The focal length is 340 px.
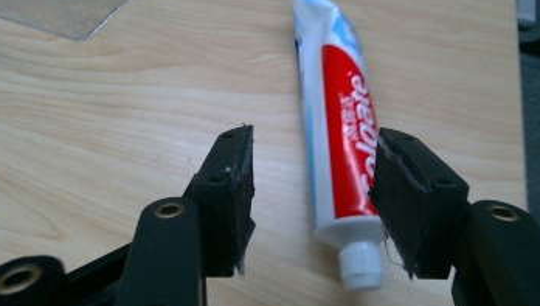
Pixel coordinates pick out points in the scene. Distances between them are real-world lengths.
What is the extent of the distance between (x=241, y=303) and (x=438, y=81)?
0.184 metres

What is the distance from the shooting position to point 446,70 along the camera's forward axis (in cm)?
22.6

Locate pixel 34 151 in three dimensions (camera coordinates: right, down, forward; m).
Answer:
(-0.141, -0.001, 0.209)

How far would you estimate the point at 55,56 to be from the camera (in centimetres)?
25.0

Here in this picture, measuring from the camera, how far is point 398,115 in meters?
0.209

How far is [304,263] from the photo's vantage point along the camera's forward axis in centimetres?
16.7

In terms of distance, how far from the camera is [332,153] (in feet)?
0.515

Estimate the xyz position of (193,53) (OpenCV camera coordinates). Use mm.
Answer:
(-55, -72, 245)

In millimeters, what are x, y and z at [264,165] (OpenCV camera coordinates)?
(-3, 7, 196)

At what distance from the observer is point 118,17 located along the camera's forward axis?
10.61 inches

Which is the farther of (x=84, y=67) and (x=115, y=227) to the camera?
(x=84, y=67)

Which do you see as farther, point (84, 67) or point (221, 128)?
point (84, 67)

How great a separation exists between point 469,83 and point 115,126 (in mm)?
233

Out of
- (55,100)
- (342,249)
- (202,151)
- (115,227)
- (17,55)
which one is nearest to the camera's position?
(342,249)

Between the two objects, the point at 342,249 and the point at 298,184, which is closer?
the point at 342,249

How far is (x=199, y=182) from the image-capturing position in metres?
0.075

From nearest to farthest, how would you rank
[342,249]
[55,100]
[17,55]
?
1. [342,249]
2. [55,100]
3. [17,55]

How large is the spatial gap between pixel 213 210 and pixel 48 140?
185 mm

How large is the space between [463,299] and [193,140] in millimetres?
168

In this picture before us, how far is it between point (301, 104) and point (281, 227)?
0.081m

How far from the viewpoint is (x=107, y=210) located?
0.614ft

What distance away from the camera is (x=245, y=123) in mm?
211

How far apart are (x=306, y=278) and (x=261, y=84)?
126 millimetres
